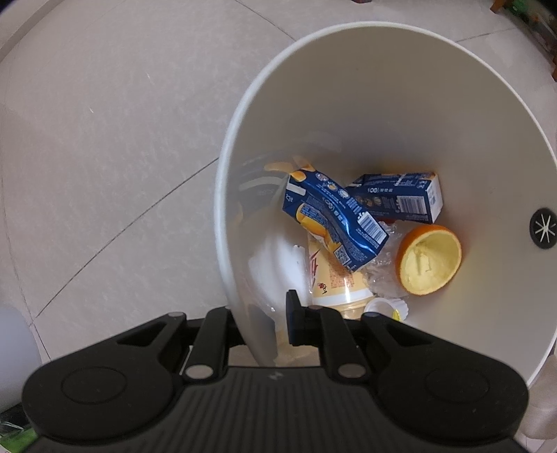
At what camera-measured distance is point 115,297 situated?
0.328 metres

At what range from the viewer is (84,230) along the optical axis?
34.6 centimetres

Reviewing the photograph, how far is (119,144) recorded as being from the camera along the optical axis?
14.55 inches

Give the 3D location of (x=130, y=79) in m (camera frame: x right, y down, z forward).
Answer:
(-0.301, -0.311, 0.389)

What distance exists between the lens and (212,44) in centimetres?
38.6

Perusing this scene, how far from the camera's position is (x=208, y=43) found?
15.26 inches

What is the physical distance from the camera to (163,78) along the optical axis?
1.251ft

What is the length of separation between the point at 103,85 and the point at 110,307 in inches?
17.85

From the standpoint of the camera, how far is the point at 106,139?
374 millimetres

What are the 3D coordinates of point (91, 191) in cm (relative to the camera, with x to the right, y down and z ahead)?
(-32.5, -7.6, 35.7)

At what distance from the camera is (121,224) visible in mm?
345

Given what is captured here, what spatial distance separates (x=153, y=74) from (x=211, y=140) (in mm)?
221

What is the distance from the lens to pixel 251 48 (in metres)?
0.380

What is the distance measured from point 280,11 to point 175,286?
59.3 centimetres

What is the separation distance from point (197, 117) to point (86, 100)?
0.316 meters

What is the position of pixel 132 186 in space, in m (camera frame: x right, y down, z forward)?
(-0.231, -0.076, 0.354)

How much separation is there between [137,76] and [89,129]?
0.142 meters

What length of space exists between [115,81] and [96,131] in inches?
4.89
